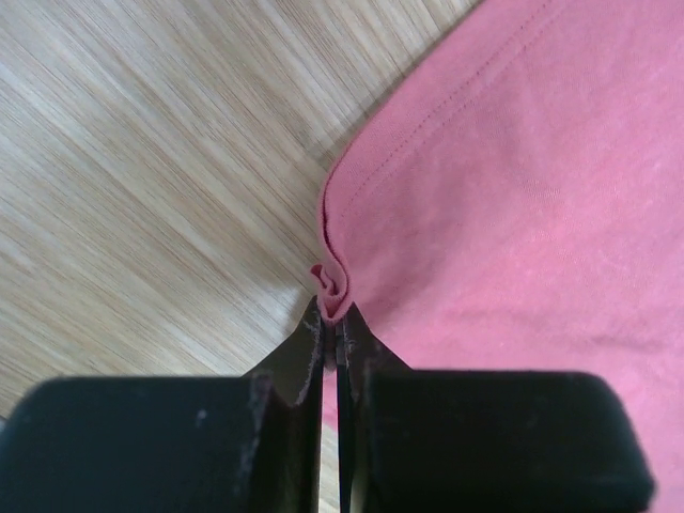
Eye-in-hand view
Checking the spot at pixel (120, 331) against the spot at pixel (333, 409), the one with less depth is the spot at pixel (120, 331).
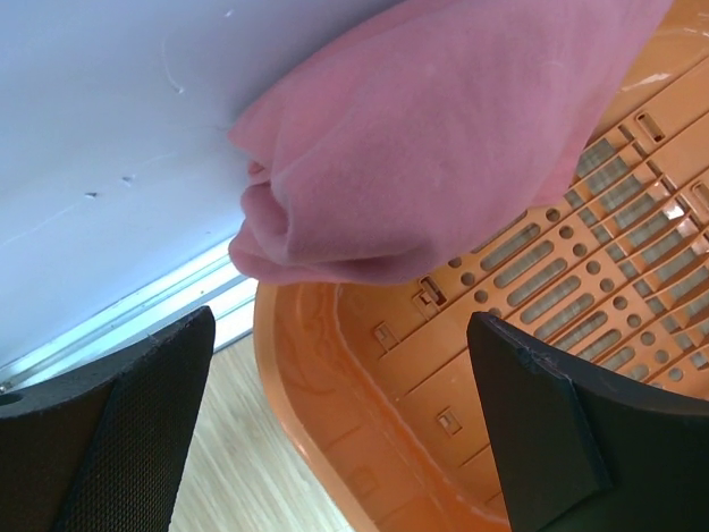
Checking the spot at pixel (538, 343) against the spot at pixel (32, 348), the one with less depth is the spot at pixel (538, 343).
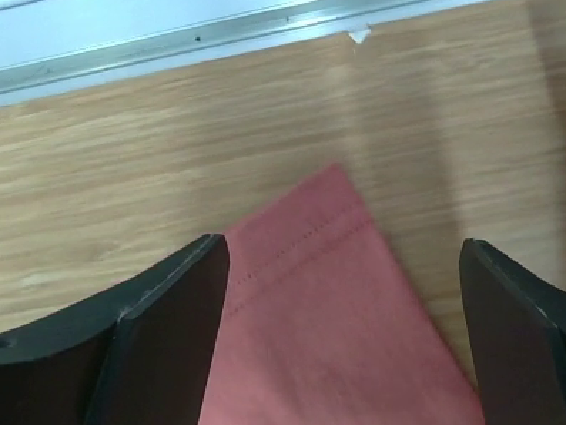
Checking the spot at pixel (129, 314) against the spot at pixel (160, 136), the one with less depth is the spot at pixel (129, 314).
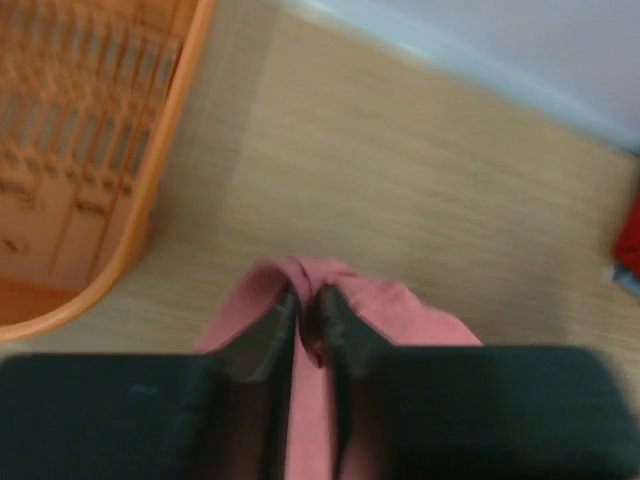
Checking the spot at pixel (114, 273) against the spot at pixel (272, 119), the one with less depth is the spot at pixel (114, 273).
